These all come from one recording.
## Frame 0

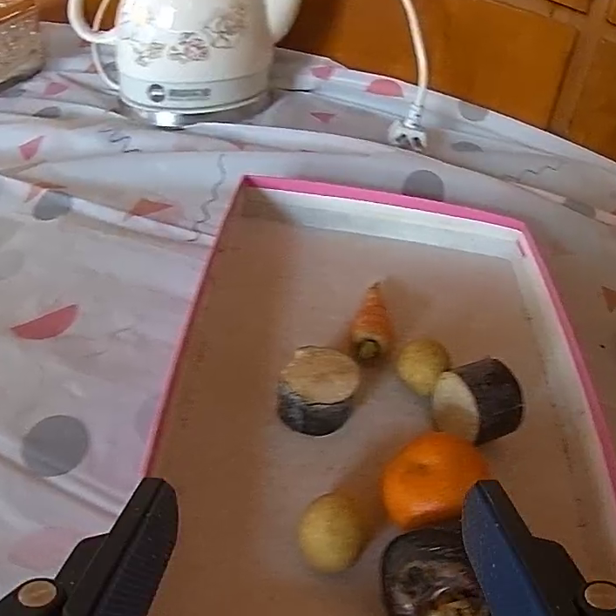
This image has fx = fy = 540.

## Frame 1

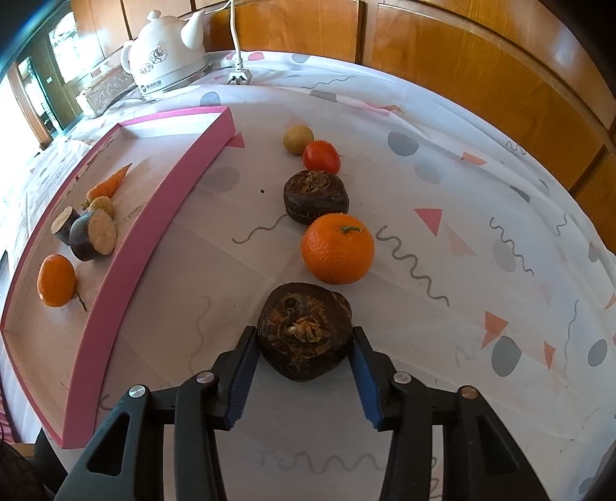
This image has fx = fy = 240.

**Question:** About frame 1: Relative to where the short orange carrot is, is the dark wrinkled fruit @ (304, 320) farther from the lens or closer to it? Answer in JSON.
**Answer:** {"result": "closer"}

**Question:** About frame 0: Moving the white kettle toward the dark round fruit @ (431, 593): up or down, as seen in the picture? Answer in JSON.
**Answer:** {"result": "down"}

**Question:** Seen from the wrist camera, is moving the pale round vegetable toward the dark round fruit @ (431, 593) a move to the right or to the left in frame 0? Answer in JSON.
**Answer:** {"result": "right"}

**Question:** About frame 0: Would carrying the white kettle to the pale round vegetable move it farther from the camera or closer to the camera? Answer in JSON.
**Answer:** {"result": "closer"}

